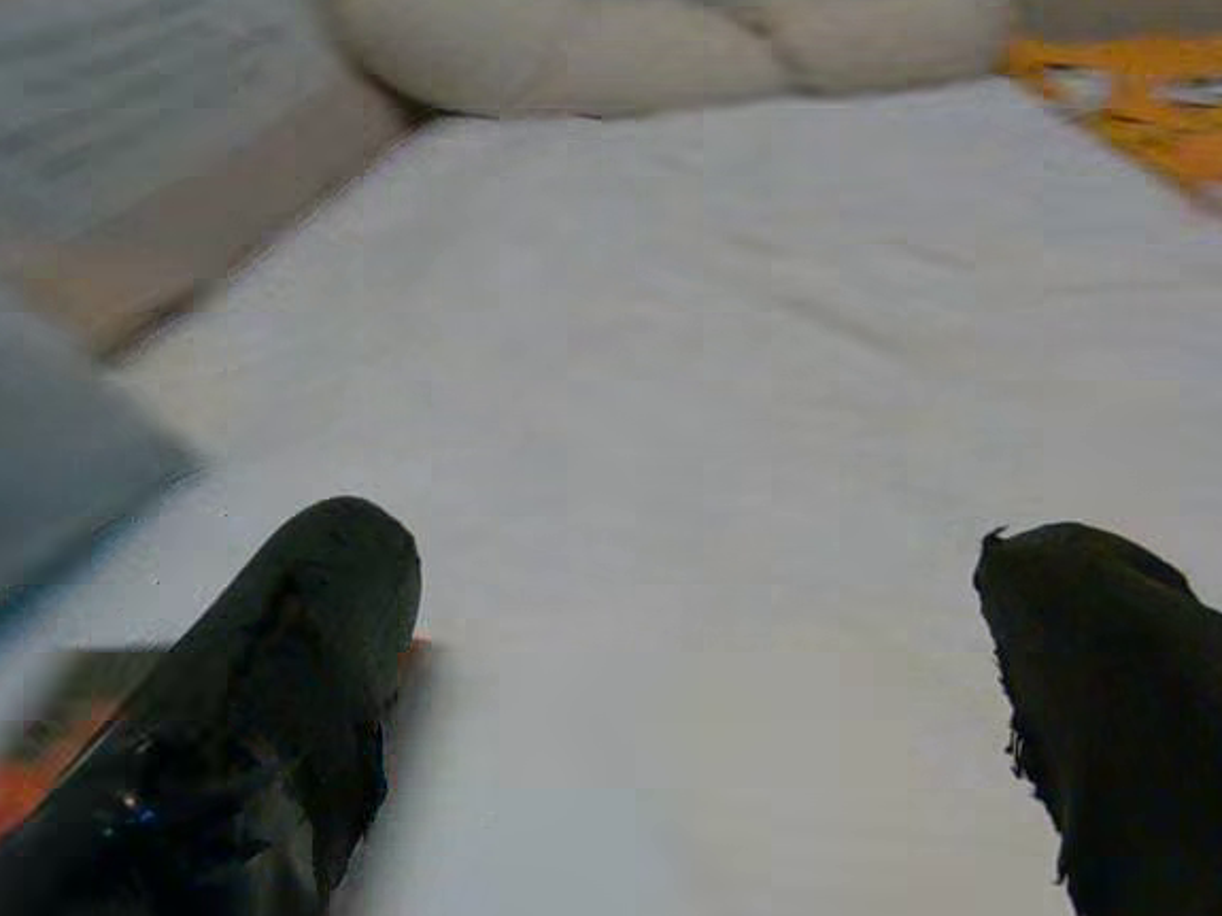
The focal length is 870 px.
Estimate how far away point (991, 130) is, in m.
0.82
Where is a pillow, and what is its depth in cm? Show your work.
Location: (921, 26)
Endpoints: (772, 45), (1013, 18)
Size in the image = sqrt((1013 - 772)^2 + (45 - 18)^2) = 243 px
Actual size: about 28.1 cm
Distance from the camera = focal length * actual size / size in the image = 870 * 28.1 / 243 = 100.6 cm
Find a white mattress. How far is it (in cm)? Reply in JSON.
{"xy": [700, 387], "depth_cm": 46.7}
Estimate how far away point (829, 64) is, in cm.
94.6
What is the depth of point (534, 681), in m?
0.30
